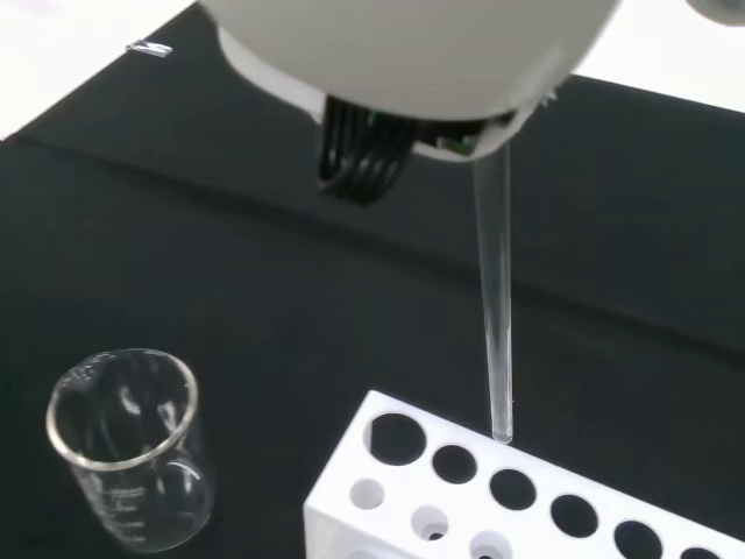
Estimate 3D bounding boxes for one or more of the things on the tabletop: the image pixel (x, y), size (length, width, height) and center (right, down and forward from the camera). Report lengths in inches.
clear glass beaker: [125, 424]; [2.6, 2.6, 3.8]; [-4.7, 3.7, 14.7] in

